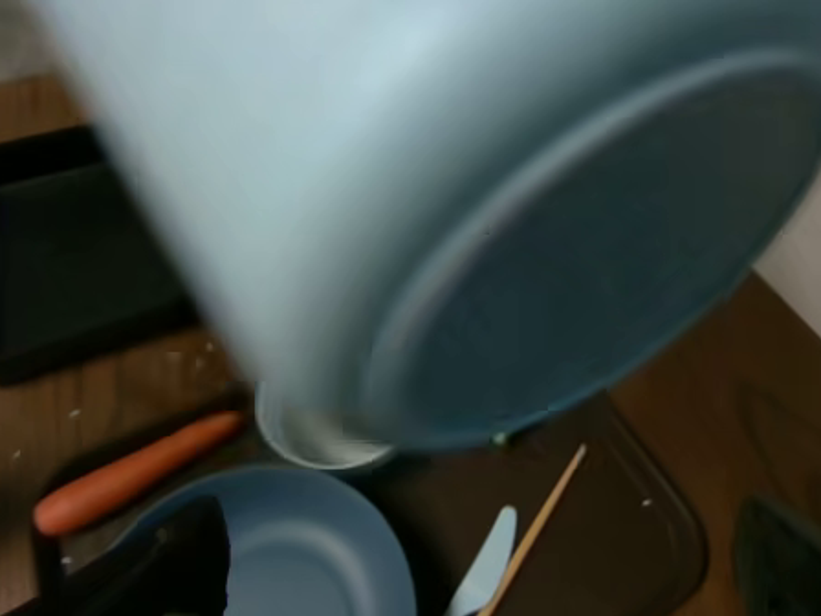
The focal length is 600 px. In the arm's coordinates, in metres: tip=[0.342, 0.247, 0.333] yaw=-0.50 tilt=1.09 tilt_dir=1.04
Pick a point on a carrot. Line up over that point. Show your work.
Carrot: pixel (96, 494)
Going straight down, the gripper lands: below the picture
Gap right in the picture ~ -0.253 m
Gap up in the picture ~ 0.126 m
Picture right, in the arm's axes = (cos(yaw), sin(yaw)) = (cos(-0.50), sin(-0.50)) = (0.878, -0.479)
Picture up, in the arm's axes = (-sin(yaw), cos(yaw)) = (0.479, 0.878)
Move = gap right * picture right + gap up * picture up = -0.253 * (0.878, -0.479) + 0.126 * (0.479, 0.878) = (-0.162, 0.232) m
New position = tip + move = (0.342, 0.247) + (-0.162, 0.232) = (0.180, 0.479) m
Distance to move = sqrt((-0.162)**2 + 0.232**2) = 0.283 m
Lined up before moving (within 0.02 m)? 0.283 >= 0.02, so no
